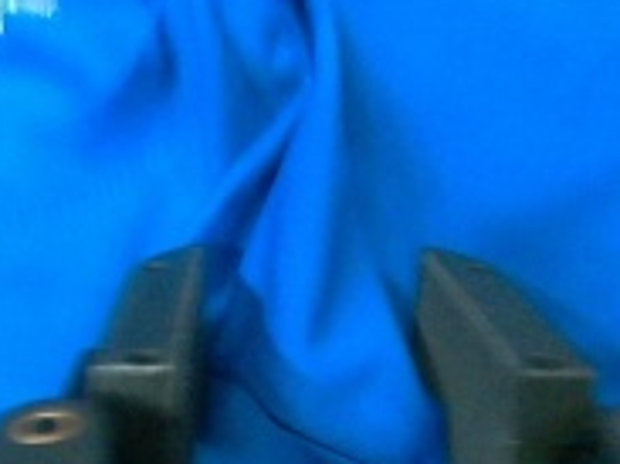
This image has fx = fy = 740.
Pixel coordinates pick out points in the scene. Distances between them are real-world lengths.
The estimated distance from point <249, 201> to point <340, 458> is 4 centimeters.
The depth of point <249, 201> is 11 centimeters.
Between point <418, 452> and point <218, 116>, the distance is 5 centimeters.
Taking depth into account, point <86, 425> and point <1, 333> are 5 centimeters apart.
In this image, the depth of point <340, 458> is roughly 9 centimeters.
Point <218, 116> has a depth from the camera of 11 centimeters.
